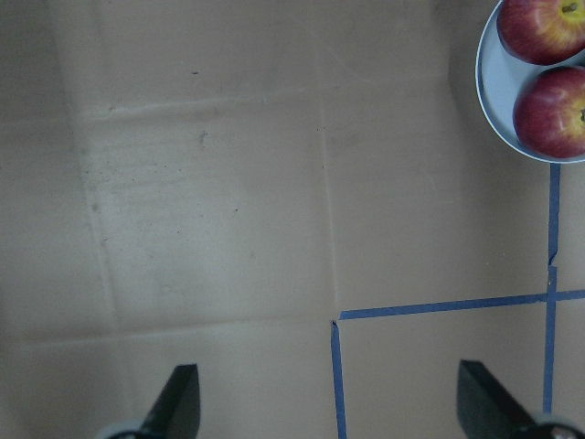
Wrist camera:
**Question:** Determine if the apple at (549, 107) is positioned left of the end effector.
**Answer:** No

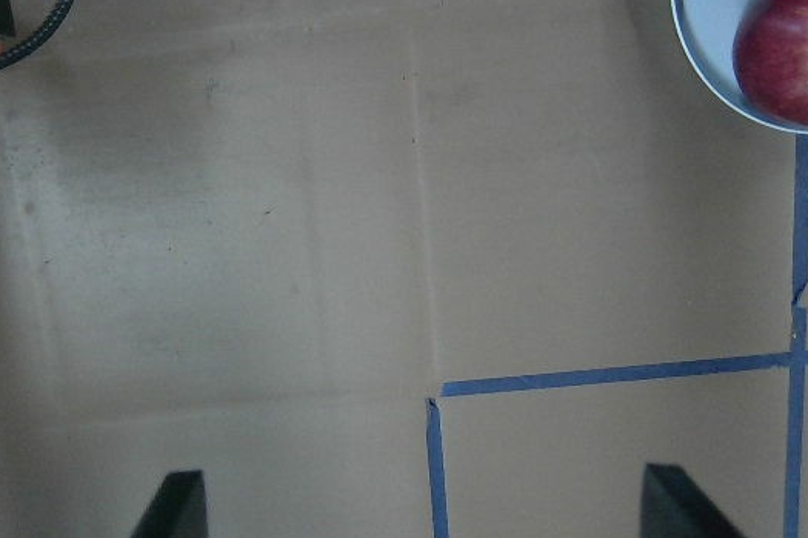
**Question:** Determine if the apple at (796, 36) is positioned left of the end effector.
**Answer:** No

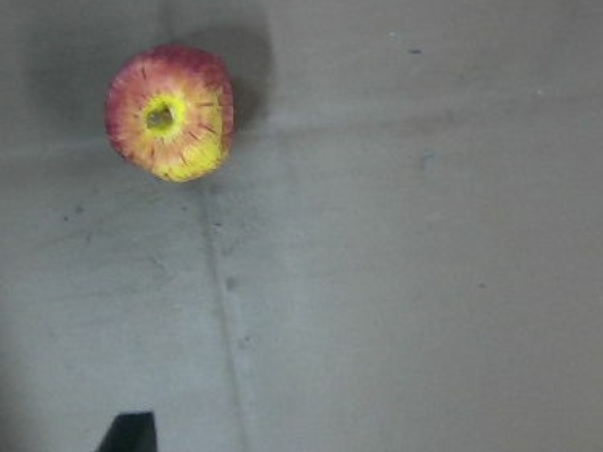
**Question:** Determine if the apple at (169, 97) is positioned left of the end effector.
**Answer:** Yes

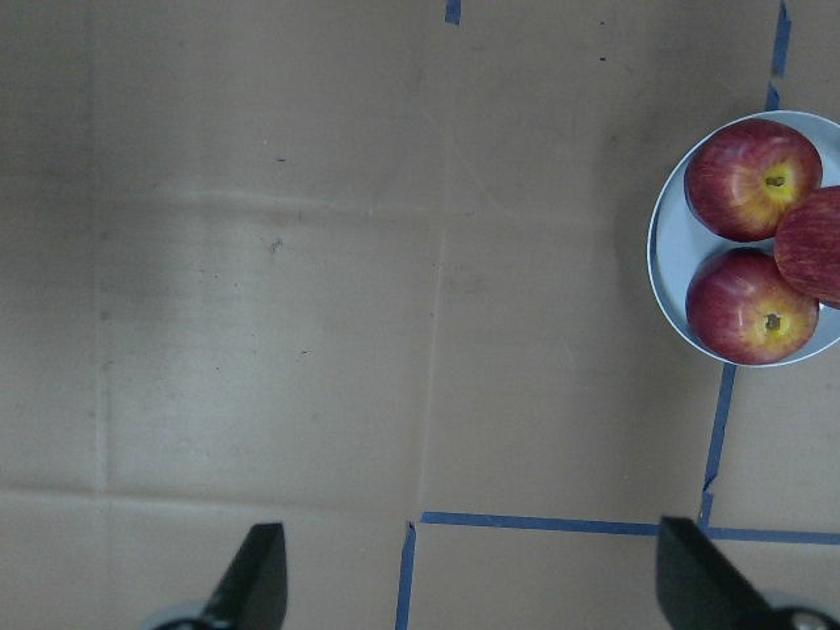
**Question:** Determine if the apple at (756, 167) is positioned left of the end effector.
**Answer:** No

